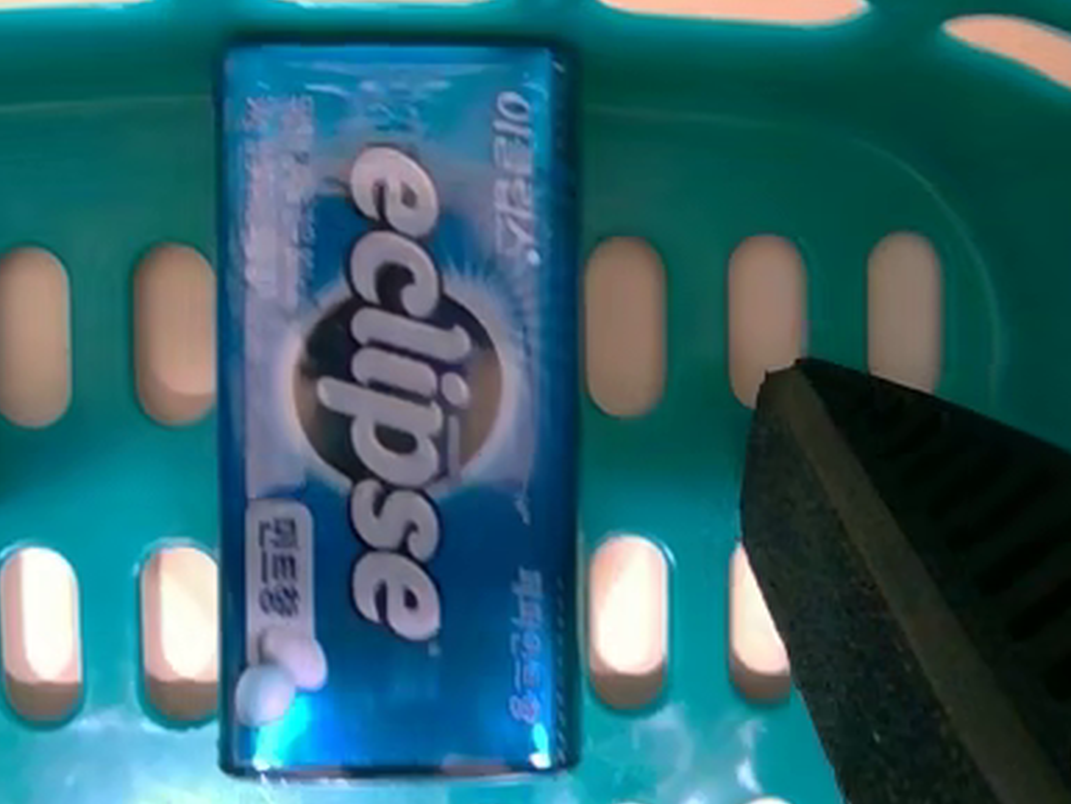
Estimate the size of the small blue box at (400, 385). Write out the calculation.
Physical size: about 7.6 cm
Edges: (400, 45), (400, 772)
Size in pixels = 772 - 45 = 727 px
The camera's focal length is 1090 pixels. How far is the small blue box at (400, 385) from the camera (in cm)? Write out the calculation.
Depth = focal length * physical size / size in pixels = 1090 * 7.6 / 727 = 11.4 cm
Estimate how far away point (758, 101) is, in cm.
13.1
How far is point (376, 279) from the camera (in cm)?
11.3
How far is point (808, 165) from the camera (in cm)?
13.6
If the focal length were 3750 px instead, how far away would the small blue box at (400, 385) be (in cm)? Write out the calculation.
Depth = focal length * physical size / size in pixels = 3750 * 7.6 / 727 = 39.2 cm
